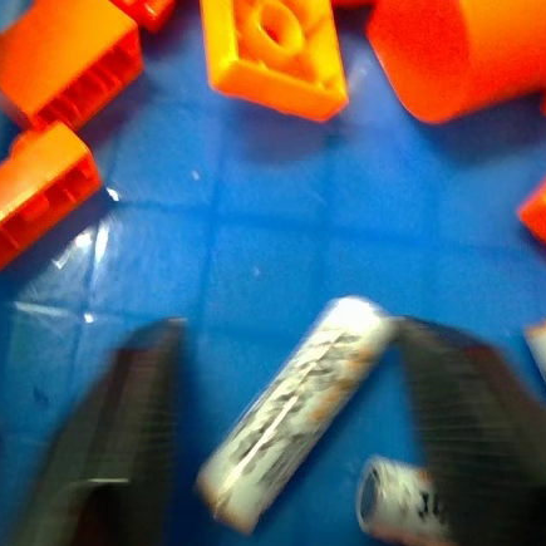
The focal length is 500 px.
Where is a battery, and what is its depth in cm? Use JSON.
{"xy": [273, 438], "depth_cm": 9.4}
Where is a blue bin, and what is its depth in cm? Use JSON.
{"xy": [239, 214], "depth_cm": 11.7}
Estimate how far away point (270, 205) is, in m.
0.118
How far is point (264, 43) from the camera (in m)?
0.108
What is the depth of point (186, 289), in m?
0.112
